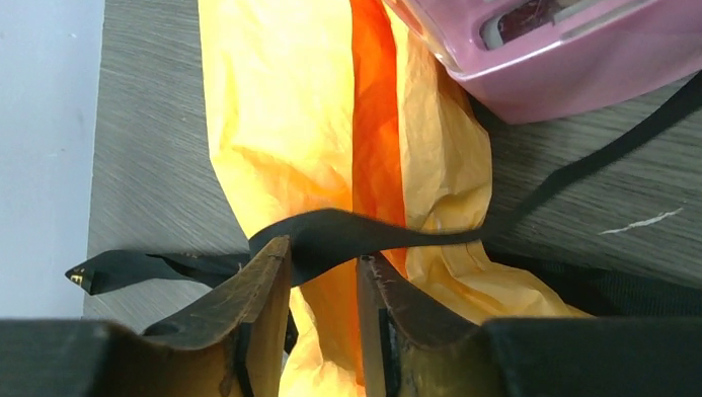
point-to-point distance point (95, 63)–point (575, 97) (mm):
475
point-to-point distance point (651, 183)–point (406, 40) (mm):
102
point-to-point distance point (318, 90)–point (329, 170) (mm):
31
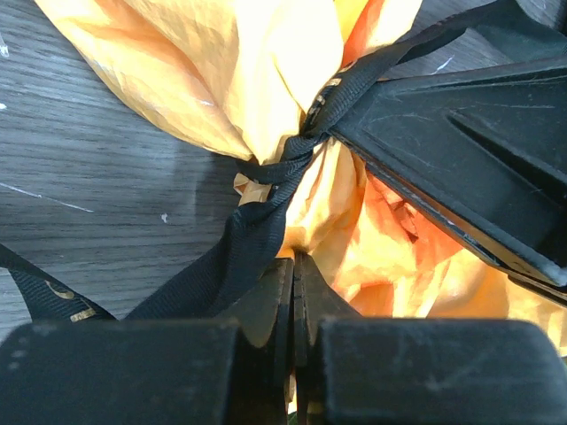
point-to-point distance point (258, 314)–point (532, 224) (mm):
82
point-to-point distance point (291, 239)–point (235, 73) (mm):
56
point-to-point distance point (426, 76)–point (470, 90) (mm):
14
